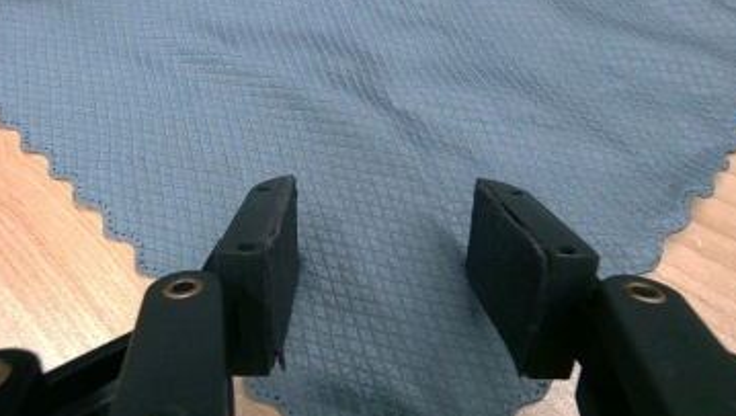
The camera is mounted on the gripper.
Q: Could you estimate how far the surface at (640,97) is from the camera? Use mm. Roughly is fine.
A: 140
Q: Could you estimate how far the surface at (441,400) is from the camera? Use mm. Roughly is fine.
A: 97
Q: Could you estimate how far the surface at (527,181) is from the camera? Use mm. Roughly is fine.
A: 124
Q: Could you estimate how far the surface at (503,388) is from the camera? Use mm. Roughly is fine.
A: 99
